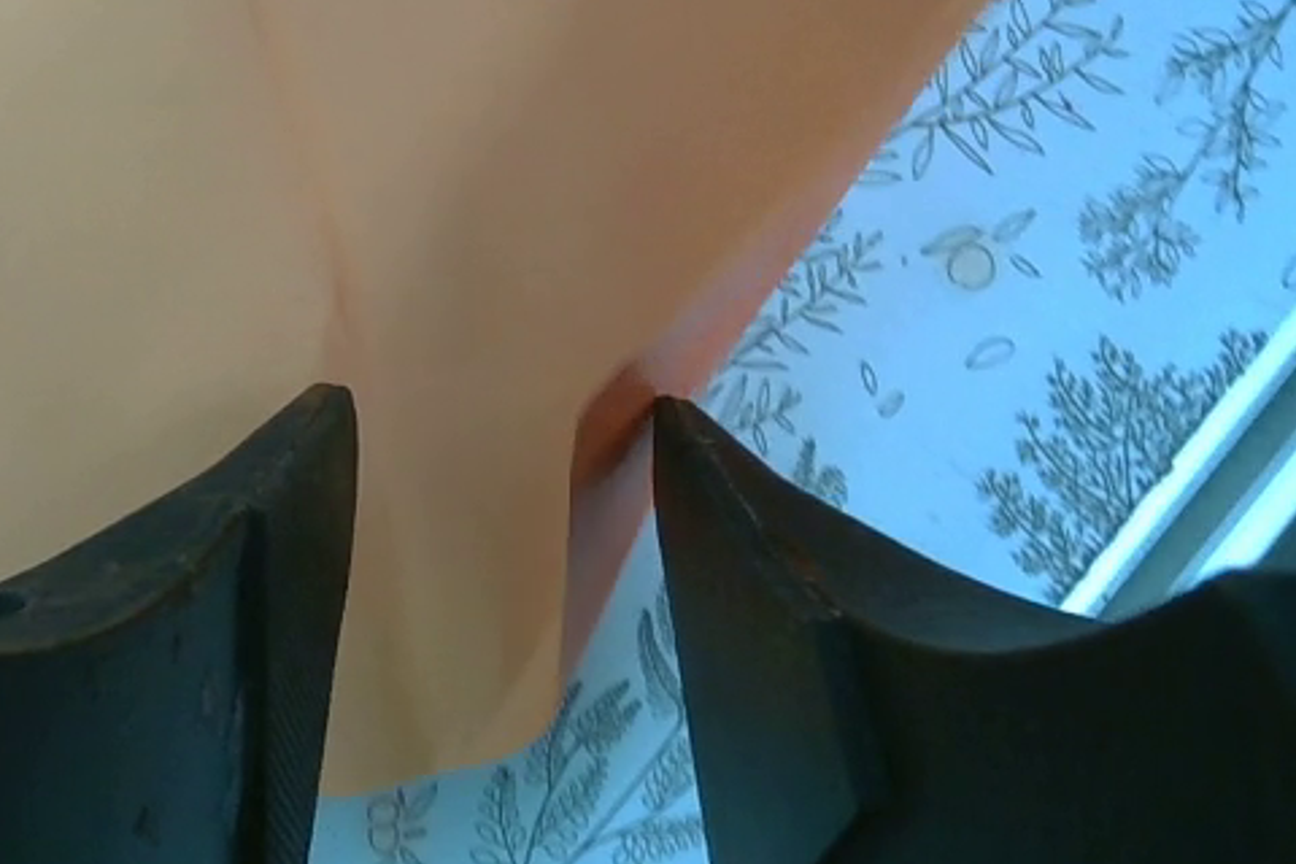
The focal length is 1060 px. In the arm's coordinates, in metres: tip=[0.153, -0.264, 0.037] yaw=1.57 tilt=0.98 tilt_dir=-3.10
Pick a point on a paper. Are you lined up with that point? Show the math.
Paper: pixel (174, 28)
Going straight down, the gripper lands at: (511, 411)
Gap right in the image ~ -0.059 m
Gap up in the image ~ 0.066 m
Image right, in the arm's axes = (cos(yaw), sin(yaw)) = (cos(1.57), sin(1.57)) = (0.001, 1.000)
Image up, in the arm's axes = (-sin(yaw), cos(yaw)) = (-1.000, 0.001)
Move = gap right * image right + gap up * image up = -0.059 * (0.001, 1.000) + 0.066 * (-1.000, 0.001) = (-0.066, -0.059) m
New position = tip + move = (0.153, -0.264) + (-0.066, -0.059) = (0.087, -0.323) m
Length of the move = sqrt((-0.066)**2 + (-0.059)**2) = 0.089 m
Lined up (within 0.02 m)? 0.089 >= 0.02, so no
